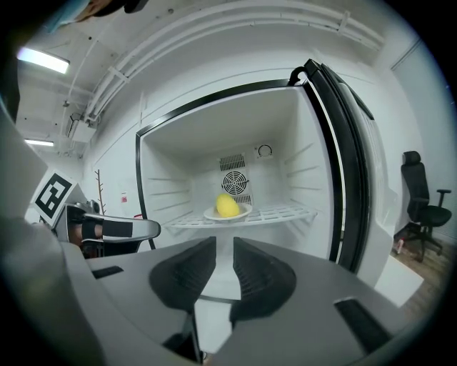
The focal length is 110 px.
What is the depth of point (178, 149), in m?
0.330
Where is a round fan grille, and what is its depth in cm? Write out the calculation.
Location: (235, 182)
Edge pixels: (226, 174), (243, 191)
Apparent span = √((243 − 226)² + (191 − 174)²) = 24 px
Actual span ≈ 8.3 cm
Depth = focal length × actual span / apparent span = 110 × 8.3 / 24 = 38.0 cm
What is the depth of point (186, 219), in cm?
30.7
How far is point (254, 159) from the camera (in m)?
0.360
